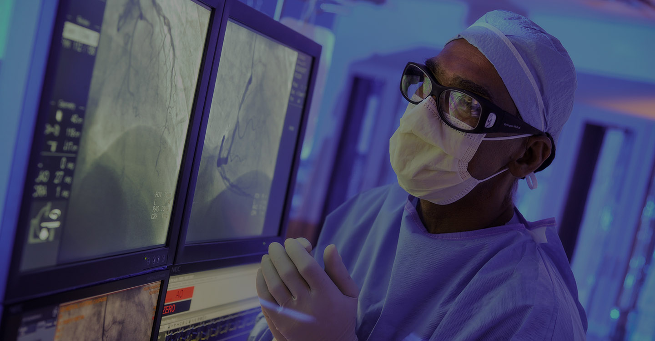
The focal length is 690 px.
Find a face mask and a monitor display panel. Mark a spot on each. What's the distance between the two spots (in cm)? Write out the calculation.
Face mask: at (436, 156), depth ≈ 81.6 cm
Monitor display panel: at (248, 137), depth ≈ 80.5 cm
Difference across the image ≈ 22.3 cm
Depth difference = 81.6 − 80.5 = 1.1 cm
Distance = √(difference across the image² + depth difference²) = √(22.3² + 1.1²) = 22.3 cm
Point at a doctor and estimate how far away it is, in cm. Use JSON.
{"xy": [446, 209], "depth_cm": 85.4}
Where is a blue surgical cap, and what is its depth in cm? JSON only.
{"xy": [527, 67], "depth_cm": 80.1}
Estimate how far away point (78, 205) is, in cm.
62.9
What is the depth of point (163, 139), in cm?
69.2
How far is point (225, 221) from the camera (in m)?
0.803
